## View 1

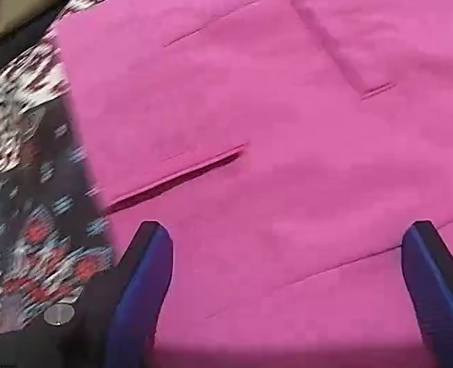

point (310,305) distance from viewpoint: 11.2 cm
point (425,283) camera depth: 9.3 cm
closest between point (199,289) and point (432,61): point (199,289)
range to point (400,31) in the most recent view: 15.3 cm
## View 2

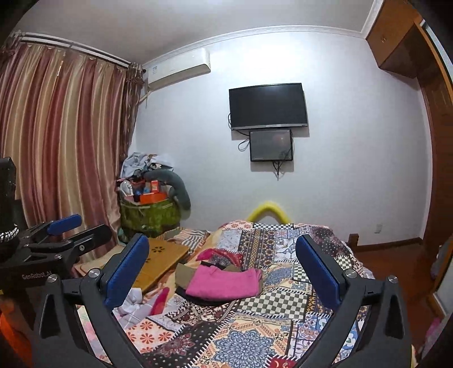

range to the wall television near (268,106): 144.8 cm
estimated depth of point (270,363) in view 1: 10.6 cm
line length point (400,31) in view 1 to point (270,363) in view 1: 13.2 cm
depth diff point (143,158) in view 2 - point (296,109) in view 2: 59.2 cm
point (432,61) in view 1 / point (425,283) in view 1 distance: 9.4 cm
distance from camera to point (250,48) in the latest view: 144.4 cm
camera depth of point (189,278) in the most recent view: 61.1 cm
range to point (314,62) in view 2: 125.0 cm
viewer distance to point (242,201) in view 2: 174.3 cm
